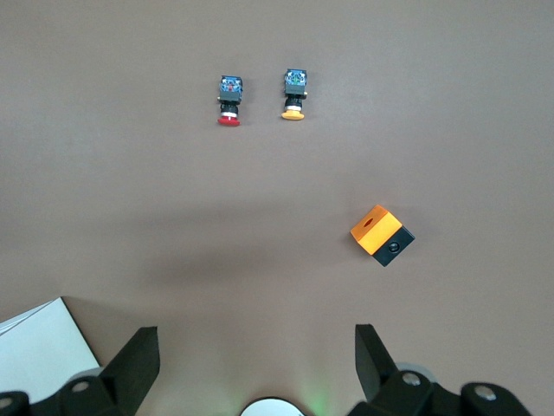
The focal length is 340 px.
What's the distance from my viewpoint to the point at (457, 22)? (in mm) ~555 mm
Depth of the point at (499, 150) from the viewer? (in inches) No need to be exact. ~23 in
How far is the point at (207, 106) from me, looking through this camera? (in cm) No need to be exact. ~59 cm
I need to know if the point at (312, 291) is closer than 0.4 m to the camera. no
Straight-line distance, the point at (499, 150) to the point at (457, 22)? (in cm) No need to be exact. ~23 cm
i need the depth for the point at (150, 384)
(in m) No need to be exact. ~0.14 m
